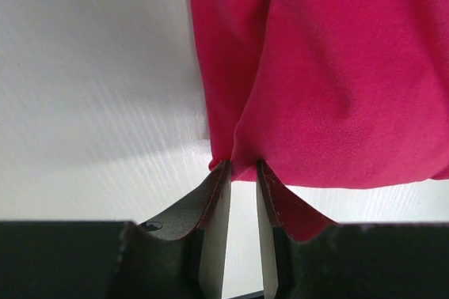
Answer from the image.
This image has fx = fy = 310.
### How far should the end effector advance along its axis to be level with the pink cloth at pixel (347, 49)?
7 mm

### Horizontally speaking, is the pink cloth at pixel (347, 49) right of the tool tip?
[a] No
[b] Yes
b

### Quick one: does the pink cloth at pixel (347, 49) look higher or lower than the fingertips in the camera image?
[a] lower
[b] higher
b

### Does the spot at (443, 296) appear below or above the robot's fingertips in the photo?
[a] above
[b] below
b

